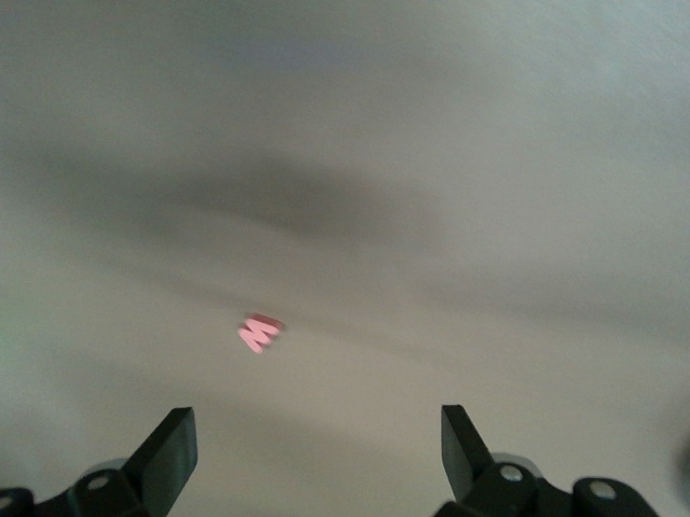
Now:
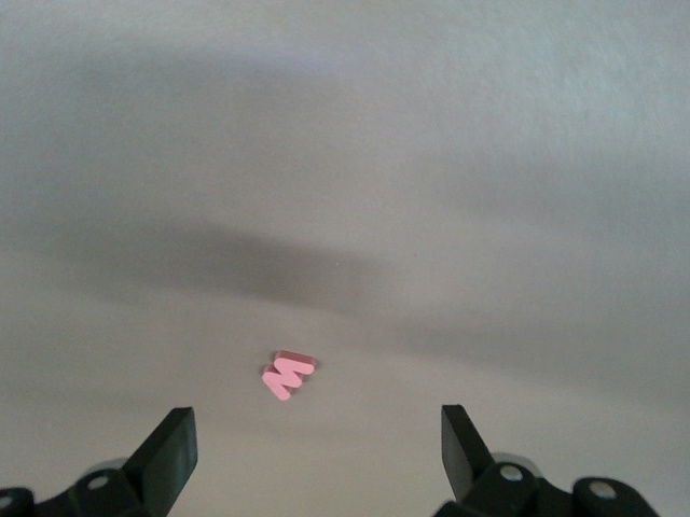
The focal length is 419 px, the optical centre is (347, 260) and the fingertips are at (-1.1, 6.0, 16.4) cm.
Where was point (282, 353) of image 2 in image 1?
[253, 315]
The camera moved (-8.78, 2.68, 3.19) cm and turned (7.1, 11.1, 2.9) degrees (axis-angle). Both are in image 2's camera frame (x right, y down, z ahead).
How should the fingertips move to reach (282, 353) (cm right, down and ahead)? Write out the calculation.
Same point in image 1: (253, 315)
Lens distortion: small
Corrected for the turn = (253, 315) rotated by (-7.1, -11.1, -2.9) degrees = (163, 382)
Disparity in x = 163 - 282 = -119 px
Pixels from centre = 163 - 347 = -184 px
Depth = (focal length · move right - pixels from centre · move ahead) / disparity = (419 · (-8.78) - (-184) · 3.19) / (-119) = (-3678.82 - (-586.96)) / (-119) = -3091.86 / (-119) = 26.0 cm
Right of the camera = (x - centre x) · depth / focal length = (282 - 347) · 26.0 / 419 = -4.0 cm
Down from the camera = (y - centre y) · depth / focal length = (353 - 260) · 26.0 / 419 = 5.8 cm
Offset = (right, down, depth) - fingertips = (-4.0, 5.8, 26.0) - (-1.1, 6.0, 16.4) = (-2.9, -0.2, 9.6) cm
Between the fingers? no
